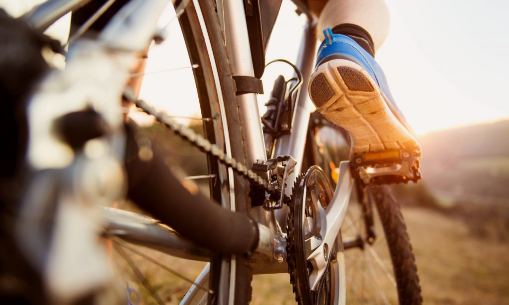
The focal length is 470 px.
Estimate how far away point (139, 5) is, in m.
0.454
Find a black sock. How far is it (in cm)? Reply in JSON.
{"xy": [356, 36], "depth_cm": 75.6}
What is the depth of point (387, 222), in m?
0.972
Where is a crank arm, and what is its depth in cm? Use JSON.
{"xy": [331, 224], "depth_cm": 66.3}
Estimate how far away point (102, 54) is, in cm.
40.5
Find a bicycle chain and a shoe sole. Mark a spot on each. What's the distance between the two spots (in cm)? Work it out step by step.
Bicycle chain: at (205, 146), depth ≈ 50.8 cm
Shoe sole: at (358, 108), depth ≈ 68.2 cm
Difference across the image ≈ 21.1 cm
Depth difference = 68.2 − 50.8 = 17.4 cm
Total distance = √(difference across the image² + depth difference²) = √(21.1² + 17.4²) = 27.3 cm
